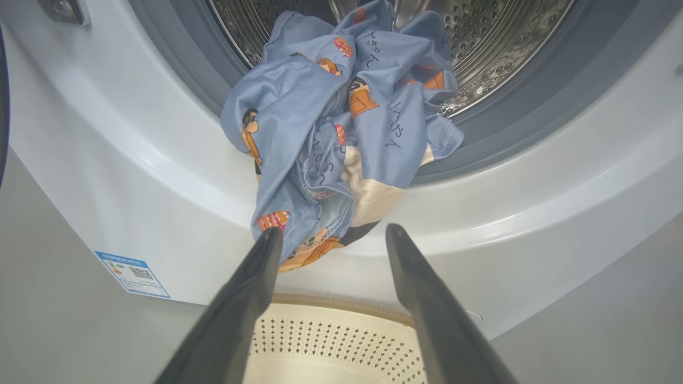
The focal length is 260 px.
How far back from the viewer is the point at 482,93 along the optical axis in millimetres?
224

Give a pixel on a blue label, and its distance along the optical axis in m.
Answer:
(133, 272), 0.310 m

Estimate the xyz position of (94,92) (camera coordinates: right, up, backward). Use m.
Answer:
(-0.167, 0.065, -0.167)

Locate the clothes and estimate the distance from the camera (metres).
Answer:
(331, 117), 0.167 metres

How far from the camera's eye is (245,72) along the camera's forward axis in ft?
0.690

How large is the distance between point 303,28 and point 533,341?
58.2cm

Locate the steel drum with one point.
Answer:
(507, 42)

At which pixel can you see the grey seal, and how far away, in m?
(176,63), 0.159 m

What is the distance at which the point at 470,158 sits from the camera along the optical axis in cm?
18.8

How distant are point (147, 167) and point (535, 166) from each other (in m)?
0.298

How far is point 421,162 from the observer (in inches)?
7.05

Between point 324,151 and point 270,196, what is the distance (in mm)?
40

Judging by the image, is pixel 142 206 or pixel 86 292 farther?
pixel 86 292

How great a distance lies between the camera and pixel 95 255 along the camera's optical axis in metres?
0.290

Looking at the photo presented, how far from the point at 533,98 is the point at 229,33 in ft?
0.766

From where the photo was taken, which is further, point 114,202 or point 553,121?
point 114,202

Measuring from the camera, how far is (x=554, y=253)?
232 mm

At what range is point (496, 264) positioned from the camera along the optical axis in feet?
0.812

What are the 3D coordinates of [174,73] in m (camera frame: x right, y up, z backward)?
(-0.107, 0.073, -0.162)

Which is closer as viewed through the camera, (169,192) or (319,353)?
(169,192)

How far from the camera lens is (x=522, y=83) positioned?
0.613ft
